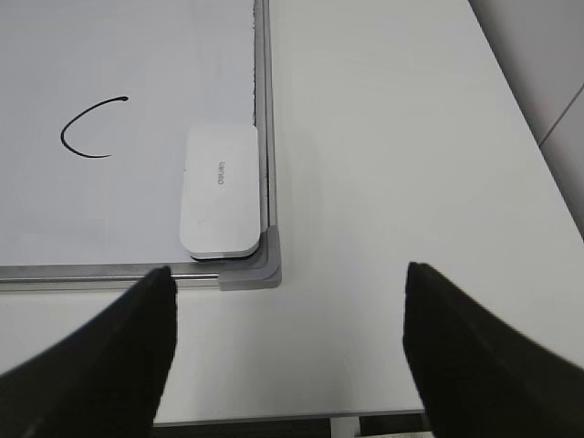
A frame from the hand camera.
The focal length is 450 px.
From where the picture was taken, the surface at 109,264 is about 0.348 m away.
Judging by eye, the surface at 563,31 is 0.436 m from the camera.
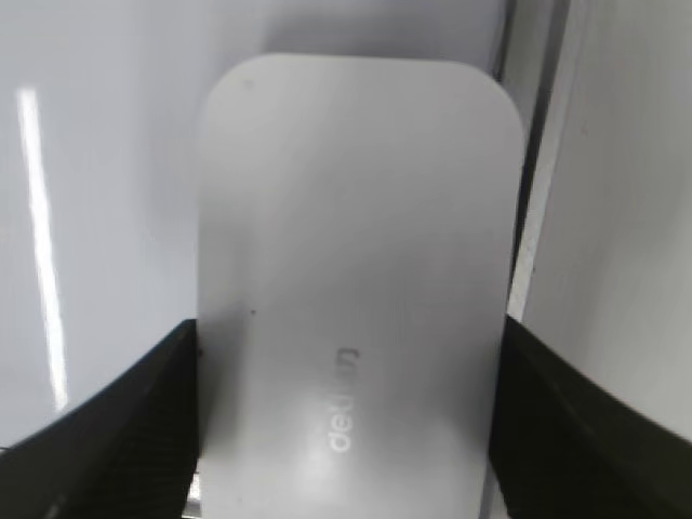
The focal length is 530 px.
From where the picture was taken, the surface at 209,251 is about 0.107 m away.
Judging by eye, the eraser at 351,216 is 0.103 m from the camera.
